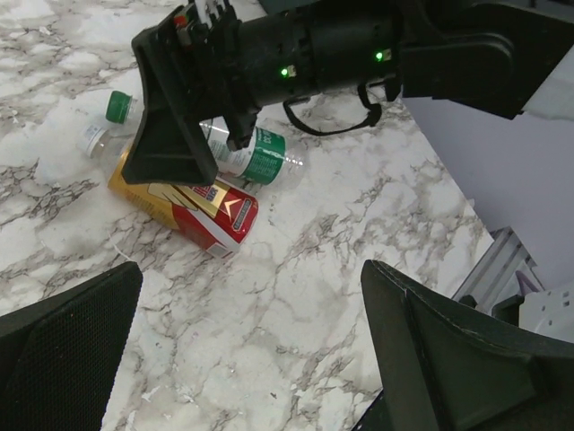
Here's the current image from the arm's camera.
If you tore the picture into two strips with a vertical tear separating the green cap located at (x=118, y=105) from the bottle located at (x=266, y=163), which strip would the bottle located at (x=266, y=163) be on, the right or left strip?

right

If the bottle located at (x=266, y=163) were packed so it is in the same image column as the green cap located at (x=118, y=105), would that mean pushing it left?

yes

